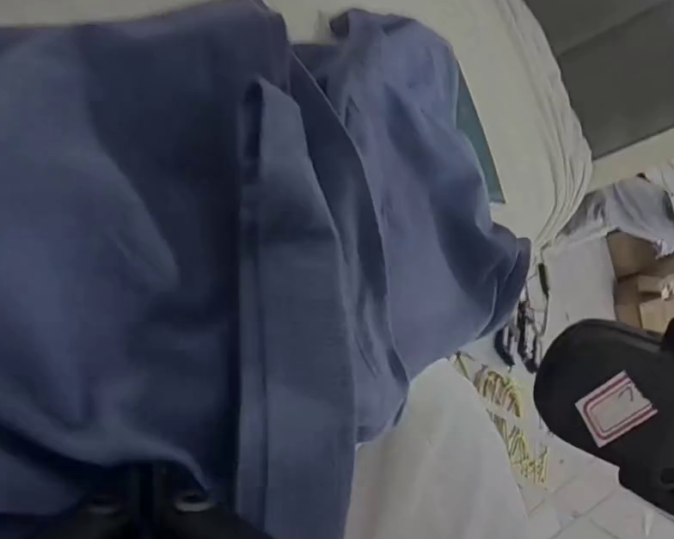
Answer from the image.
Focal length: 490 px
Estimate depth: the spot at pixel (518, 137).
A) 374 millimetres
B) 541 millimetres

B

nearer the camera? the spot at pixel (440, 49) or the spot at pixel (412, 226)
A) the spot at pixel (440, 49)
B) the spot at pixel (412, 226)

B

What is the distance between the camera and the spot at pixel (337, 79)?
A) 207 millimetres
B) 112 millimetres

A

